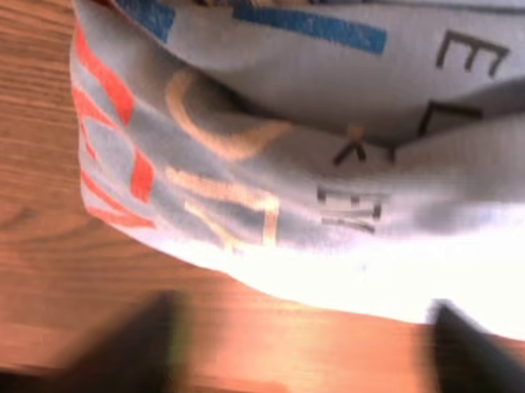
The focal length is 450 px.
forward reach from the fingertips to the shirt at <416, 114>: 22 mm
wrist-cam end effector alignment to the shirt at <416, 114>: Right by 25 mm, up by 37 mm
